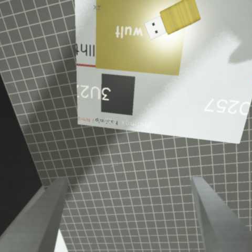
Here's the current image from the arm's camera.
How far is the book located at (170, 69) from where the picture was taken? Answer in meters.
0.173 m.
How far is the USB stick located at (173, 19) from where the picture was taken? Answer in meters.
0.151 m.
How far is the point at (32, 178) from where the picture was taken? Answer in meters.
0.788 m.
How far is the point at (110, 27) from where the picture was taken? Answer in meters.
0.169 m.
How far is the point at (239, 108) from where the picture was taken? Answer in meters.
0.175 m.
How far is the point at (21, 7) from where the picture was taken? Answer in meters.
0.198 m.
